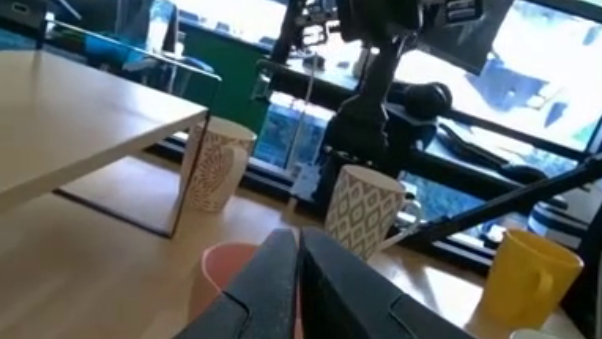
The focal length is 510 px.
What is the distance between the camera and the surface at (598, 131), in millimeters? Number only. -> 3163
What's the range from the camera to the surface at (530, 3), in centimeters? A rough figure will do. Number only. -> 301
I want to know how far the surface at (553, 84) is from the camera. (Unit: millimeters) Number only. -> 3116
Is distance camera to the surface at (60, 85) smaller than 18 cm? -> nope
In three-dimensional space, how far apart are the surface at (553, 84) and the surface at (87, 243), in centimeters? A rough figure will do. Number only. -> 317
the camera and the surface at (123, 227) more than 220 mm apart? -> yep
